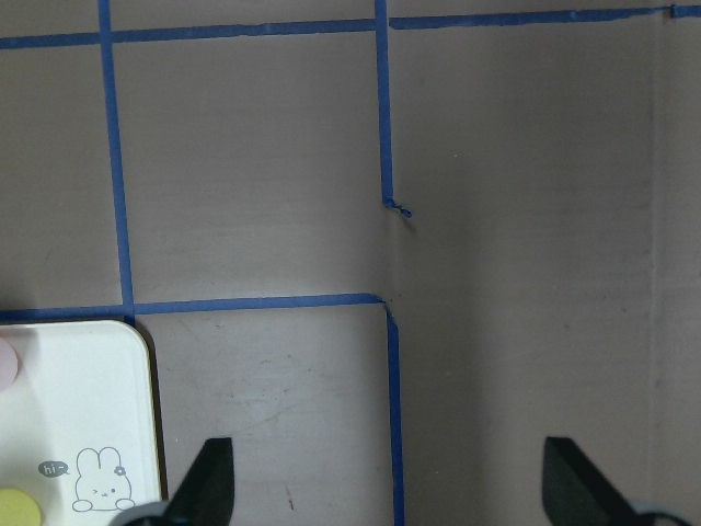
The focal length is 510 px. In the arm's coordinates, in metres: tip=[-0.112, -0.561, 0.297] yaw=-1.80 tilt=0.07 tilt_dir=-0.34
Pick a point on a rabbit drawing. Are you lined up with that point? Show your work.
Rabbit drawing: at (103, 487)
Where the gripper would land: (367, 313)
Gap right in the picture ≈ -0.250 m
Gap up in the picture ≈ -0.161 m
Picture right, in the arm's axes = (cos(yaw), sin(yaw)) = (cos(-1.80), sin(-1.80)) = (-0.227, -0.974)
Picture up, in the arm's axes = (-sin(yaw), cos(yaw)) = (0.974, -0.227)
Move = gap right * picture right + gap up * picture up = -0.250 * (-0.227, -0.974) + (-0.161) * (0.974, -0.227) = (-0.100, 0.280) m
Goal = tip + move = (-0.112, -0.561) + (-0.100, 0.280) = (-0.212, -0.281) m
Distance to move = sqrt((-0.100)^2 + 0.280^2) = 0.297 m
Lined up (within 0.02 m)? 0.297 >= 0.02, so no
